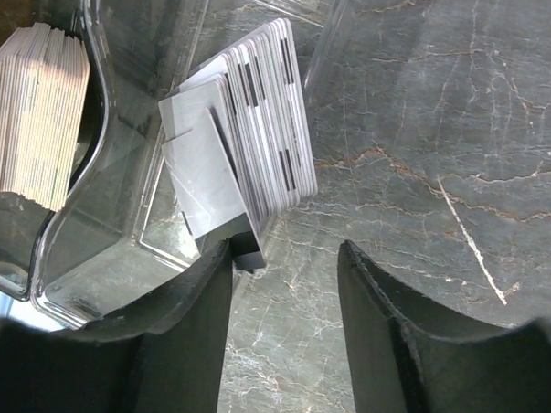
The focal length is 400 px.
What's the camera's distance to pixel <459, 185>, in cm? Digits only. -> 17.3
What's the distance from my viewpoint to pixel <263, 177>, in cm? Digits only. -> 14.1
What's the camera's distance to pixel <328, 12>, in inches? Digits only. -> 6.6
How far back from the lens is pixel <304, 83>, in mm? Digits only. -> 180
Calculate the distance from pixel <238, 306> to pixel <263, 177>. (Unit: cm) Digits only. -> 10.7
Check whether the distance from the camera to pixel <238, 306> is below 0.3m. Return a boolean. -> true
